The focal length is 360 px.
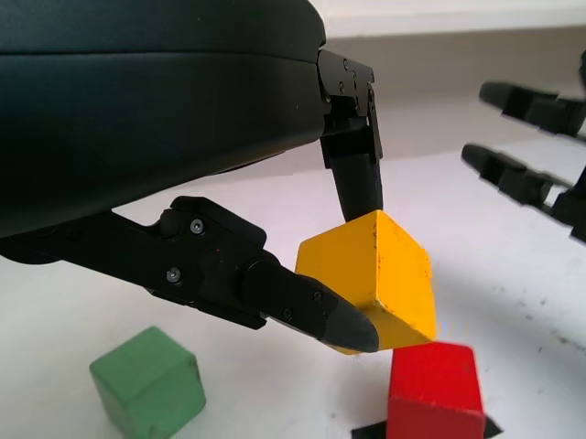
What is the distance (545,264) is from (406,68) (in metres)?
0.326

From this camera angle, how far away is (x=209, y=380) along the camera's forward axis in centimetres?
24.3

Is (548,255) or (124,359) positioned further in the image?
(548,255)

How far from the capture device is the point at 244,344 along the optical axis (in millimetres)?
269

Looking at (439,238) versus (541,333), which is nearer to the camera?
(541,333)

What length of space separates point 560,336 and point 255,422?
8.88 inches

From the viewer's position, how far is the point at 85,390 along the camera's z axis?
242 mm

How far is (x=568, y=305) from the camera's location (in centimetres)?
28.6

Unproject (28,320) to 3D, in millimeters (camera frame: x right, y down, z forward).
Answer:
(-227, 90, 307)

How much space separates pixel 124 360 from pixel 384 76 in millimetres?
479

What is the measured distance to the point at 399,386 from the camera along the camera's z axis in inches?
7.30

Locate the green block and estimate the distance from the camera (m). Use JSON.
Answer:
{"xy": [148, 382], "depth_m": 0.192}

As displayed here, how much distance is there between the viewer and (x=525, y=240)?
36.8 centimetres

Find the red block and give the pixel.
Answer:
[437, 396]

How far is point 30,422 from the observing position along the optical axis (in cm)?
22.4

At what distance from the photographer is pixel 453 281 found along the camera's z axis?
12.60 inches

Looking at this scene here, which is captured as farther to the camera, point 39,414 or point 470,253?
point 470,253

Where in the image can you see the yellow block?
(371,281)

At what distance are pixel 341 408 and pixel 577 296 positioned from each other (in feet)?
0.734

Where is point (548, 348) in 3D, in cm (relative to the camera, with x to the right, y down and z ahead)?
(18.0, 9.3, 25.0)
